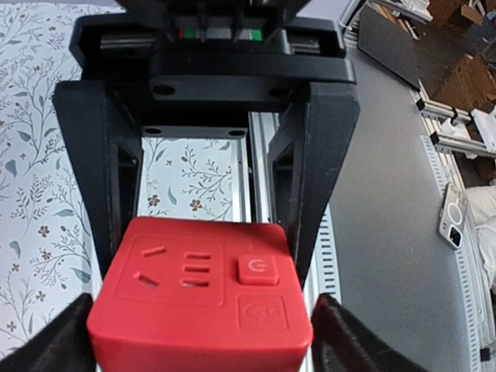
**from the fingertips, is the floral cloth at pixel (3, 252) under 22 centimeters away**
no

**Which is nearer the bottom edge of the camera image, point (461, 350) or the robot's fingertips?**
point (461, 350)

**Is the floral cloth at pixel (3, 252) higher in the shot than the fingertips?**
yes

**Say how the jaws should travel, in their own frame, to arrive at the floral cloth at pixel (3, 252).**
28.4 centimeters left, 20.1 centimeters down and 21.3 centimeters forward

